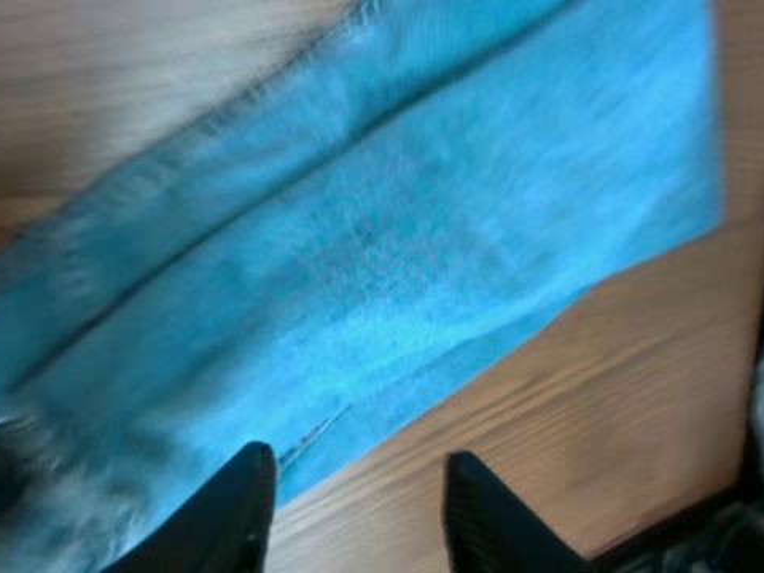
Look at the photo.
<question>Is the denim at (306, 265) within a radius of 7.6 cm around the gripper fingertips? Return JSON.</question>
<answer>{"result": false}</answer>
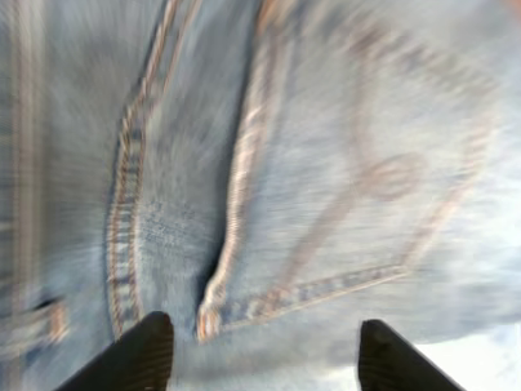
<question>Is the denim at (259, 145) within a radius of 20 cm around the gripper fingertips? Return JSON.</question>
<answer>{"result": true}</answer>
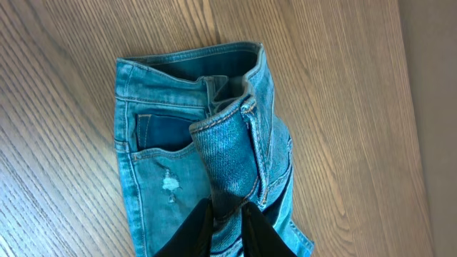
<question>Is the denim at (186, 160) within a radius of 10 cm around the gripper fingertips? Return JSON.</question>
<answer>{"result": false}</answer>
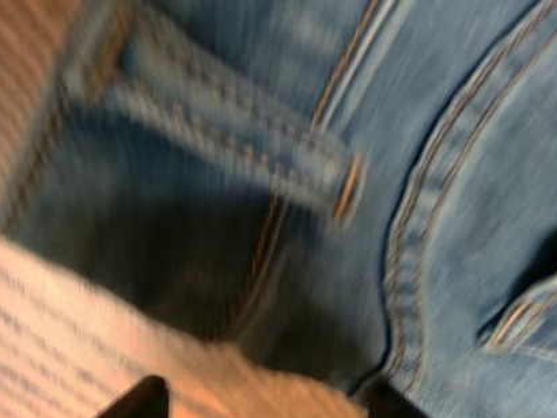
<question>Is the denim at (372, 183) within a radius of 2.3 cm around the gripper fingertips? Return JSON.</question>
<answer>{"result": false}</answer>
